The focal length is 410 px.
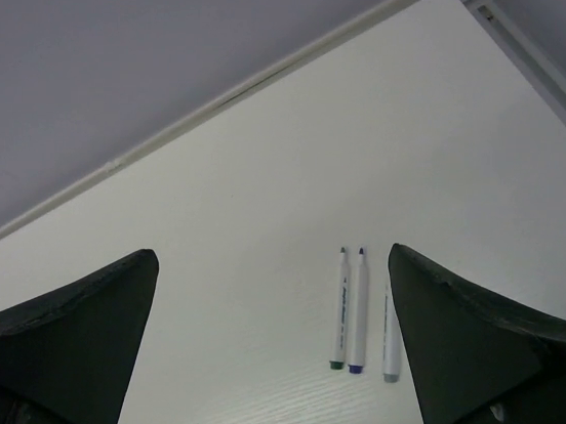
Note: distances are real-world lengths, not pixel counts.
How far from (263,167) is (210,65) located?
6.15 inches

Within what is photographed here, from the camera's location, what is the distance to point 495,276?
333mm

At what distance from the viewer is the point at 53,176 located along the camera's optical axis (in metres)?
0.588

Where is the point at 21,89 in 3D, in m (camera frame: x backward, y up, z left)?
(-0.453, 0.139, 0.296)

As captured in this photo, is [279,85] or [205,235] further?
[279,85]

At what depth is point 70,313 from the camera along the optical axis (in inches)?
3.60

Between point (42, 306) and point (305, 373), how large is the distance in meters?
0.309

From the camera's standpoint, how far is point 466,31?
427mm

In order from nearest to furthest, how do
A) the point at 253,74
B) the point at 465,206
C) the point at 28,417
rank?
1. the point at 28,417
2. the point at 465,206
3. the point at 253,74

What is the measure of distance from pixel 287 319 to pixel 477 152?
239 mm

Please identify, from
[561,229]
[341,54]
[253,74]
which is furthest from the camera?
[253,74]

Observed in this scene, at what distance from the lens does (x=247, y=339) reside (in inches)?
15.69

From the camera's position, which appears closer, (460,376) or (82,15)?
(460,376)

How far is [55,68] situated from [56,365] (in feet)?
1.486

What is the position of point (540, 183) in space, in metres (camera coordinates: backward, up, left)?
(-0.344, 0.024, -0.222)

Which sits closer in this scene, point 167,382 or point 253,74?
point 167,382

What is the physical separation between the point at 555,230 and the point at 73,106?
531mm

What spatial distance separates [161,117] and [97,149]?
10.3cm

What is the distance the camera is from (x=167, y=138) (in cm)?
55.5

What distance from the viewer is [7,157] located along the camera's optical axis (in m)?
0.529

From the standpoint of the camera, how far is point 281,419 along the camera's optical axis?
359 mm

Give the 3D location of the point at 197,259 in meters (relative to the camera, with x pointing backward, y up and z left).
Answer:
(-0.456, -0.053, 0.096)

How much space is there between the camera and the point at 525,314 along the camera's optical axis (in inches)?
3.32
